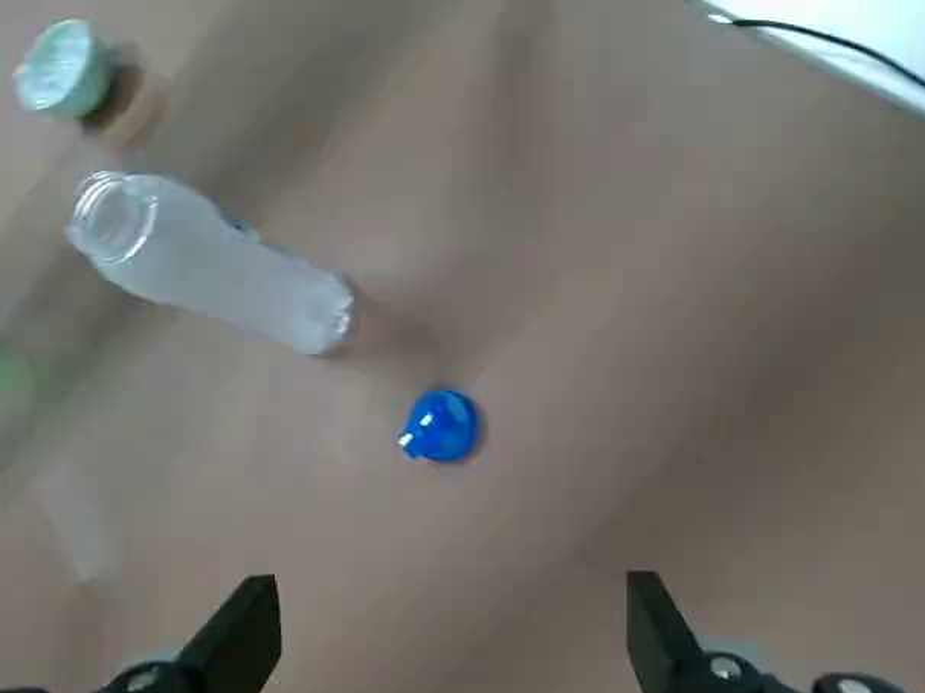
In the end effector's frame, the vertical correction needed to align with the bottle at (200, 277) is 90 millimeters up.
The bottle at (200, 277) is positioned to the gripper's left.
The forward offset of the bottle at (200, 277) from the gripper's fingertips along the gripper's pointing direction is 295 millimeters.
